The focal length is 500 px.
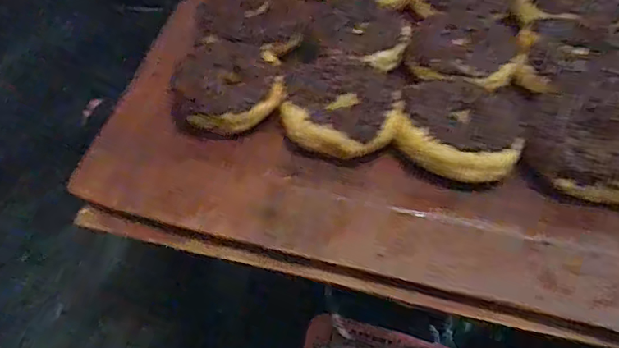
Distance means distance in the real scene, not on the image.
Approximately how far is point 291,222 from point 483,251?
0.13 meters

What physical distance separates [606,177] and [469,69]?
0.419 feet

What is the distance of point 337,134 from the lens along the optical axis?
38.2 centimetres

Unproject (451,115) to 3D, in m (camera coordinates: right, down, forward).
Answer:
(0.105, -0.045, 0.387)

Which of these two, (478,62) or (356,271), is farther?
(478,62)

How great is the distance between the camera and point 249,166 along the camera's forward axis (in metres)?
0.40

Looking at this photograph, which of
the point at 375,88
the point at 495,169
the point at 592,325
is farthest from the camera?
the point at 375,88

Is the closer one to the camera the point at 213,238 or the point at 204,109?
the point at 213,238

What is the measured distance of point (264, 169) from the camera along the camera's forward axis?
0.40 m

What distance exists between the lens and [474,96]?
16.00 inches

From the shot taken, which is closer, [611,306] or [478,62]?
[611,306]

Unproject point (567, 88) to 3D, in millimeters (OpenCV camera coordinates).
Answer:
(201, -68, 411)

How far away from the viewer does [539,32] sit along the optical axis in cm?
45.5

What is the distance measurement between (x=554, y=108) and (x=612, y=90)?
47mm

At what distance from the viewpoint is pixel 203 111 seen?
1.324 feet

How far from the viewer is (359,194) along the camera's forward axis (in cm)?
38.2

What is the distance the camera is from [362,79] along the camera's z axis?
1.367 feet

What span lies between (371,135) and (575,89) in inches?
6.56

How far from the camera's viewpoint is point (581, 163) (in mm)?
371

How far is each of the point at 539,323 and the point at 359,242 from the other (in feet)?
0.40

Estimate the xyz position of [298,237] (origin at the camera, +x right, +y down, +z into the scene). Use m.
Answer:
(-0.009, 0.045, 0.360)

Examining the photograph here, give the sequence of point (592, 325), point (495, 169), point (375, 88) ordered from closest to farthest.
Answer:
1. point (592, 325)
2. point (495, 169)
3. point (375, 88)

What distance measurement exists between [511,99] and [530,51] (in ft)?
0.21
